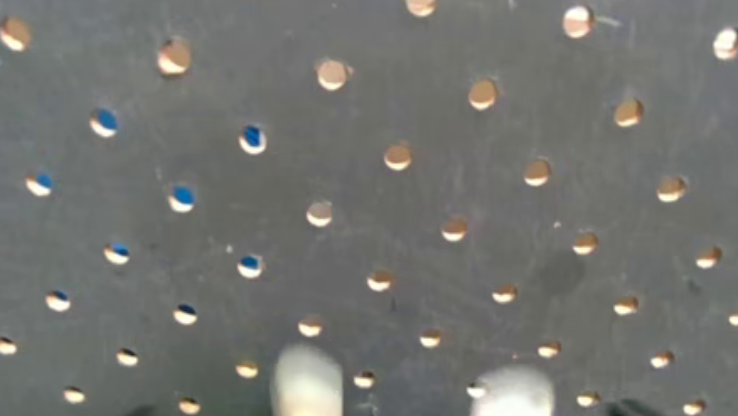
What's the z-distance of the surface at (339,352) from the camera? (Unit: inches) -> Looks like 4.6 in.
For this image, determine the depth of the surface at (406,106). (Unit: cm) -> The surface at (406,106) sits about 9.5 cm away.
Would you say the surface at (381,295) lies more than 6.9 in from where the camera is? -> No.
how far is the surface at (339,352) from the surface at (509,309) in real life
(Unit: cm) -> My estimate is 3.7 cm.
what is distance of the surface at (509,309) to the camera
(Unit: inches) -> Looks like 4.4 in.
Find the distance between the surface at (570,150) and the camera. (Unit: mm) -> Estimated at 98 mm.
